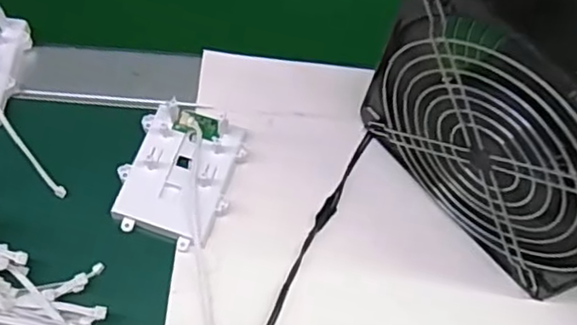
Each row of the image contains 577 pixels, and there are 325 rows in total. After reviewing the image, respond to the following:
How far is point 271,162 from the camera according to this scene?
0.401 m

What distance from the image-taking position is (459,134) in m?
0.338

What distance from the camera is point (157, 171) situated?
0.377m

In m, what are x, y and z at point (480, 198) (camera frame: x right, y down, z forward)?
(0.100, 0.019, 0.352)

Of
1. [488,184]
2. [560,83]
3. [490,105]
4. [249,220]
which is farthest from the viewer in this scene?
[249,220]

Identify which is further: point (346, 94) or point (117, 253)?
point (346, 94)

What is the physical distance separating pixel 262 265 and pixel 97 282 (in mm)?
97

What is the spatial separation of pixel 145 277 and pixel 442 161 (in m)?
0.181

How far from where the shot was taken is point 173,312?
352mm

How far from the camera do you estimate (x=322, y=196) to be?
0.391 metres

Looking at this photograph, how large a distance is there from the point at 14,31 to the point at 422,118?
27.4cm

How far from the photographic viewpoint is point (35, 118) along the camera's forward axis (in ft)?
1.284

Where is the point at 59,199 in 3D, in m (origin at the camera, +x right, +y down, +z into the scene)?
(-0.141, 0.023, 0.369)

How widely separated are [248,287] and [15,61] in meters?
0.220

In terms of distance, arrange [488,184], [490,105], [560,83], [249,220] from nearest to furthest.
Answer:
1. [560,83]
2. [490,105]
3. [488,184]
4. [249,220]

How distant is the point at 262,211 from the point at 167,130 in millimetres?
78

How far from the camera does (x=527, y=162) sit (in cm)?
31.0

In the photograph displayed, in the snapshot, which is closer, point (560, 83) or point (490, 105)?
point (560, 83)

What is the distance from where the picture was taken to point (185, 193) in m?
0.372

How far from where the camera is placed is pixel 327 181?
1.297 feet

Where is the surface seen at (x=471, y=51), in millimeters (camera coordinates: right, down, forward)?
(80, -50, 293)

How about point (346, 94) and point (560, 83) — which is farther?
point (346, 94)

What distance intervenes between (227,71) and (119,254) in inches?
5.52
